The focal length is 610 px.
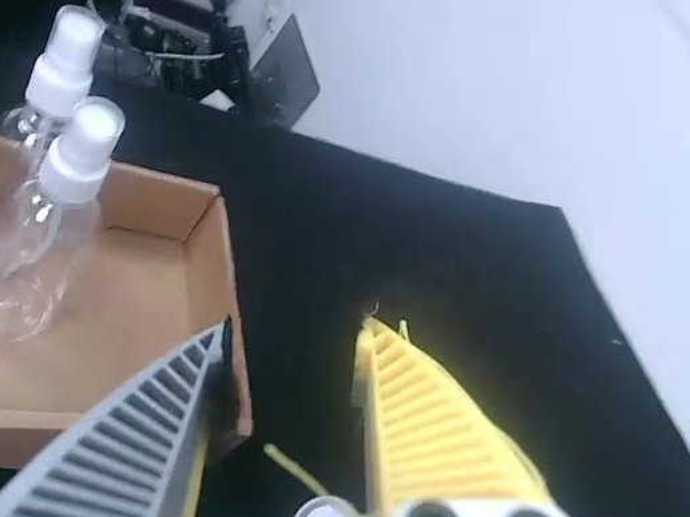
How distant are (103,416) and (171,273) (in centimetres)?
29.0

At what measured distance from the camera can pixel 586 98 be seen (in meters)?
0.77

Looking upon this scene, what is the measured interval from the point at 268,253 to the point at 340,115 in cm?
76.6

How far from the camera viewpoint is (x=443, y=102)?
95.0cm

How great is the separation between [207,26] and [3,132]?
142.5 centimetres

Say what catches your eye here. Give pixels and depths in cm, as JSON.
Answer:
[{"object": "box", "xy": [155, 275], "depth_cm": 36.6}]

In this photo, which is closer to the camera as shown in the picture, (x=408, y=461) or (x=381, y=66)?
(x=408, y=461)

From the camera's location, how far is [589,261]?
75.4cm

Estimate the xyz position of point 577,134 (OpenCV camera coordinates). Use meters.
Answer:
(0.287, -0.155, 0.780)

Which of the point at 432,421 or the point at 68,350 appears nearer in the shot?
the point at 432,421

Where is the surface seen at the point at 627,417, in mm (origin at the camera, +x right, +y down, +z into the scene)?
(252, 142, 572)

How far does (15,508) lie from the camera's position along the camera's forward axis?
0.07 m

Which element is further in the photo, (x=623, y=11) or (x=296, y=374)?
(x=623, y=11)

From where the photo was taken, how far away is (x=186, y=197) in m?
0.36

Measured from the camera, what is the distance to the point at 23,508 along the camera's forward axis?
76 millimetres

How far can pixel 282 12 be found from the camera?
1.36m

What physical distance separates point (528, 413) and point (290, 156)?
0.924ft

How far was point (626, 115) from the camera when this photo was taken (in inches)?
28.90
